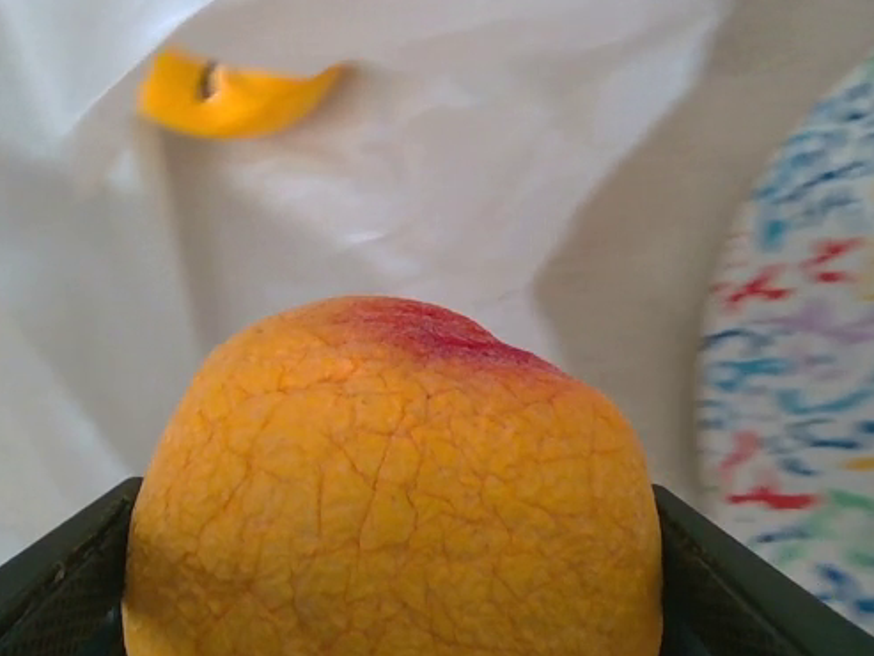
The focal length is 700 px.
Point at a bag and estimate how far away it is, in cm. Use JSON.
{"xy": [233, 93], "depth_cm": 23.4}
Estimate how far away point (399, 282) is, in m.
0.219
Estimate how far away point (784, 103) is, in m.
0.199
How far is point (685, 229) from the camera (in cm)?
19.9
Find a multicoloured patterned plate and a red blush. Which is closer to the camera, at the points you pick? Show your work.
Multicoloured patterned plate: pixel (844, 359), depth ≈ 17.5 cm
Red blush: pixel (445, 334), depth ≈ 8.9 cm
Comparison: 8.9 < 17.5
Answer: red blush
